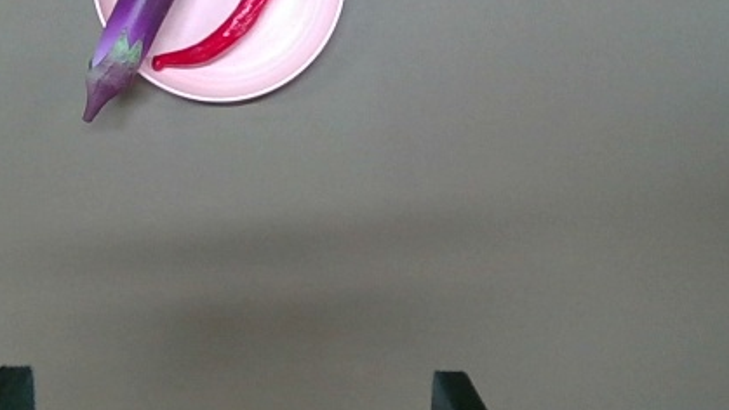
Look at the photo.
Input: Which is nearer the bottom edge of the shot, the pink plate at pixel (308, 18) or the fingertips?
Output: the fingertips
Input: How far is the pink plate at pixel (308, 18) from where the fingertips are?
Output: 40.5 cm
